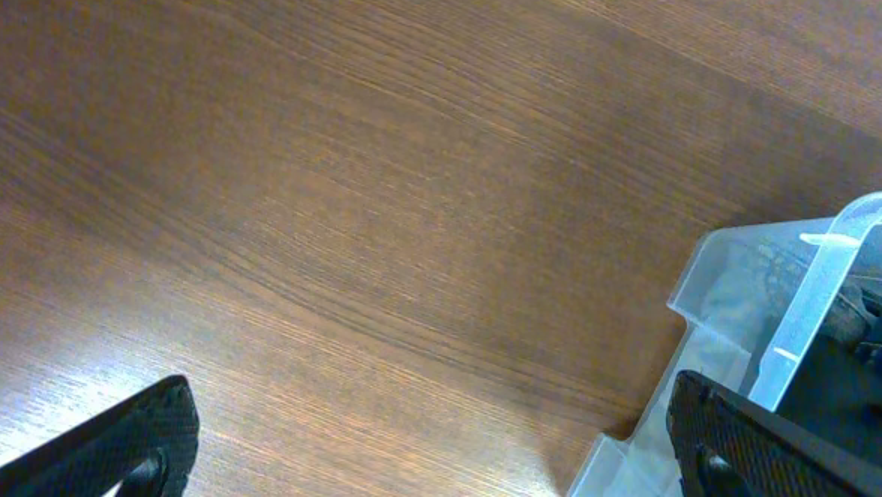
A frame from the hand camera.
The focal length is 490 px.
What is the depth gap between the gripper fingertips and the container at x=767, y=277, along the approach direction only? Answer in a sentence. Along the gripper's pointing direction, the container at x=767, y=277 lies ahead of the fingertips by 163 mm.
The container at x=767, y=277, left of the hand or right of it? Answer in a sentence. Compared with the jaws, the container at x=767, y=277 is off to the right.
